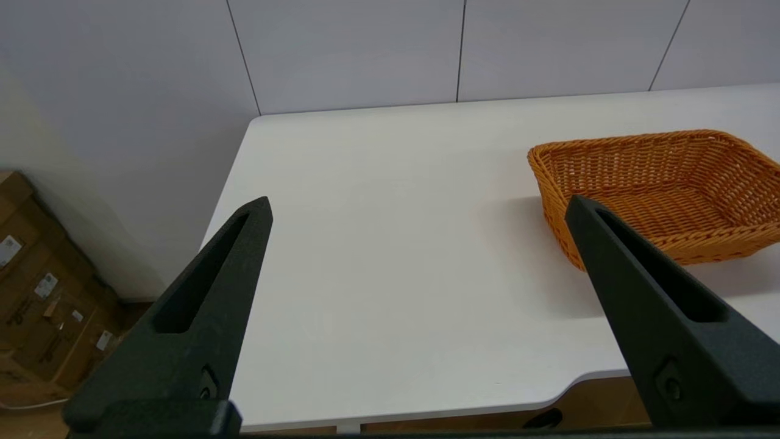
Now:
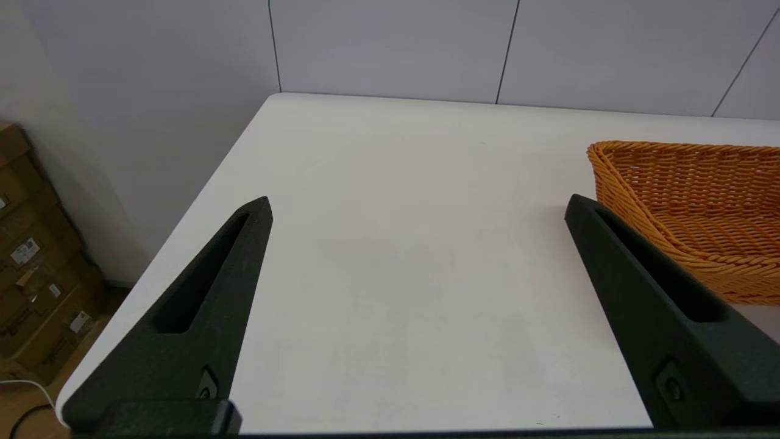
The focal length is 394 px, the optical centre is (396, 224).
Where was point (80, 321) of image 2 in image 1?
[105, 339]
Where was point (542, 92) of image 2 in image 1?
[496, 87]
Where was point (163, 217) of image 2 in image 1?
[166, 237]
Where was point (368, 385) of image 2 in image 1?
[368, 371]
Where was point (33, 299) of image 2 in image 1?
[60, 326]
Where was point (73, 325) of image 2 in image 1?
[99, 344]
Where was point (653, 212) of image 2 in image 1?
[590, 196]
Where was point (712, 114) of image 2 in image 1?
[649, 88]
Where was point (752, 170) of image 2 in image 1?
[665, 152]
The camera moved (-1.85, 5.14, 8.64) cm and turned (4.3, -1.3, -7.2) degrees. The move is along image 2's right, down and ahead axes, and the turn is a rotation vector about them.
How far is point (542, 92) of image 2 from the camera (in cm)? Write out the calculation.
In image 1: (496, 87)
Lens distortion: small
With the camera's turn undone = (496, 87) rotated by (-4.3, 1.3, 7.2) degrees = (518, 132)
Parallax in y = 132 - 92 = 40 px
Pixels from centre = 132 - 224 = -92 px
Depth = (focal length × move down - pixels from centre × move ahead) / parallax = (394 × 5.14 - (-92) × 8.64) / 40 = (2025.16 - (-794.88)) / 40 = 2820.04 / 40 = 70.5 cm
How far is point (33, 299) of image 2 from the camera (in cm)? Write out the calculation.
In image 1: (60, 326)
Lens distortion: small
With the camera's turn undone = (60, 326) rotated by (-4.3, 1.3, 7.2) degrees = (57, 313)
Parallax in x = 57 - 33 = 24 px
Pixels from centre = 57 - 396 = -339 px
Depth = (focal length × move right - pixels from centre × move ahead) / parallax = (394 × (-1.85) - (-339) × 8.64) / 24 = (-728.9 - (-2928.96)) / 24 = 2200.06 / 24 = 91.7 cm
